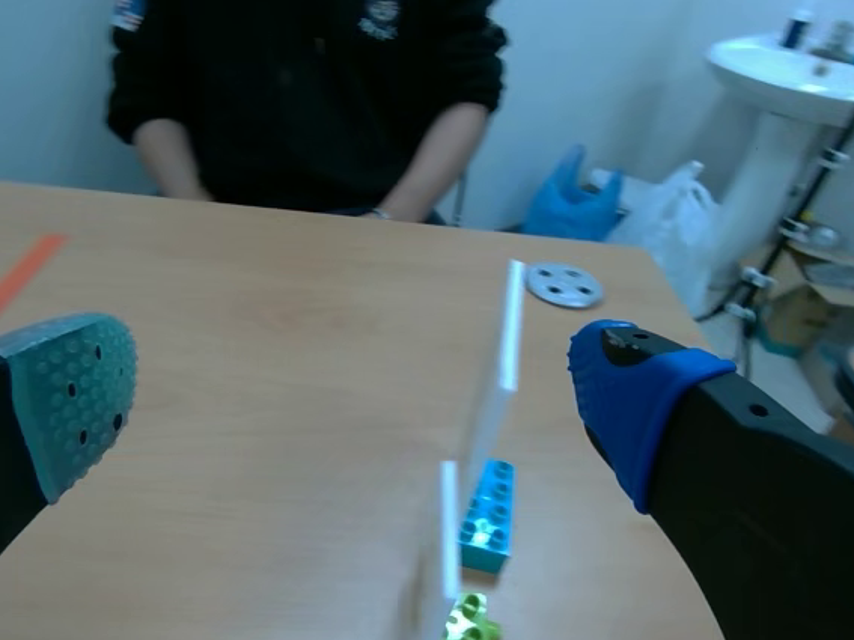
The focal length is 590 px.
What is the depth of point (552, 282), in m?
0.584
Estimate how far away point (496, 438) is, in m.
0.415
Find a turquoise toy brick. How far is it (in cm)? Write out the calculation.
Location: (485, 530)
Edges: (483, 570), (490, 459)
Apparent span = √((490 - 483)² + (570 - 459)²) = 111 px
Physical span ≈ 6.6 cm
Distance = focal length · physical span / apparent span = 590 · 6.6 / 111 = 35.1 cm
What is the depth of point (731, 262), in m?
2.018
